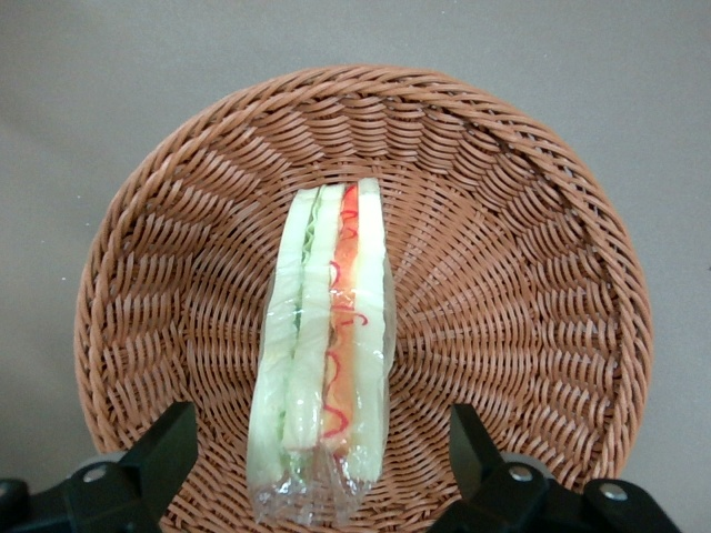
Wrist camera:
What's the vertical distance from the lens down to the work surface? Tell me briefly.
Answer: It's 26.8cm up.
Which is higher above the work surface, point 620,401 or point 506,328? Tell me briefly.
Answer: It's point 620,401.
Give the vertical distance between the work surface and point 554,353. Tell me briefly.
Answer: Its height is 2.1cm.
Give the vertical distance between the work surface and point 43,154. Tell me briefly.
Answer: Its height is 0.0cm.
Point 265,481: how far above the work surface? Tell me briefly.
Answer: Its height is 13.3cm.
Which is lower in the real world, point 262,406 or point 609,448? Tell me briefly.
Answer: It's point 609,448.
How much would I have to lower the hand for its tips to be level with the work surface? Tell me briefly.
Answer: The tips are 11.1cm up.
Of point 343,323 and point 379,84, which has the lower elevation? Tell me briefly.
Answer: It's point 379,84.
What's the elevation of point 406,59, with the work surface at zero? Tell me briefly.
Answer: It's 0.0cm up.
